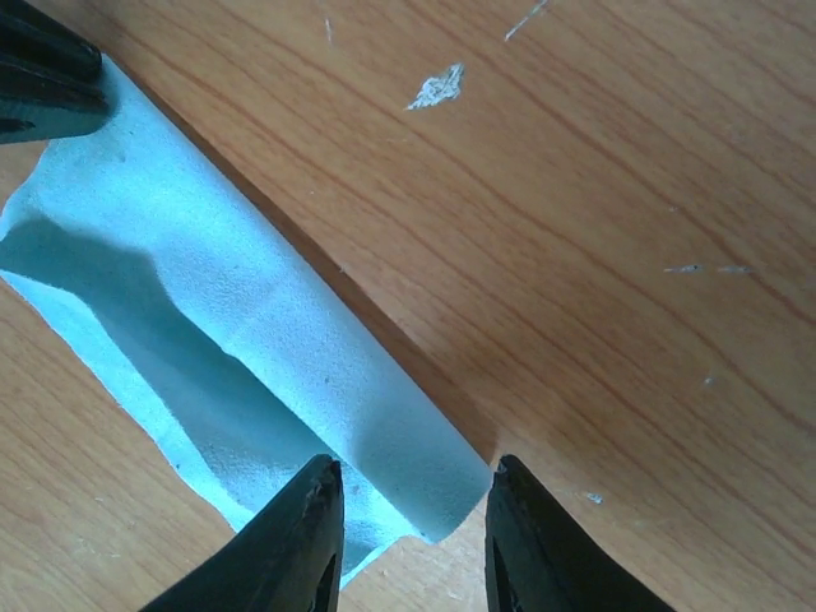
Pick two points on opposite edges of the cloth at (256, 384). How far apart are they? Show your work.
True span ≈ 13.3 cm
Endpoints: (46, 150), (396, 539)
Span in the image = sqrt((396 - 46)^2 + (539 - 150)^2) = 523 px
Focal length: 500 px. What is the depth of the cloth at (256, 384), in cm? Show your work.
Depth = focal length * true span / span in the image = 500 * 13.3 / 523 = 12.7 cm
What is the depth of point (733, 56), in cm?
9.2
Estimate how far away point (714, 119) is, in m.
0.09
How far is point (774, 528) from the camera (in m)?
0.10
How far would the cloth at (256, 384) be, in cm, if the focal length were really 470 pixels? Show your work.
Depth = focal length * true span / span in the image = 470 * 13.3 / 523 = 12.0 cm
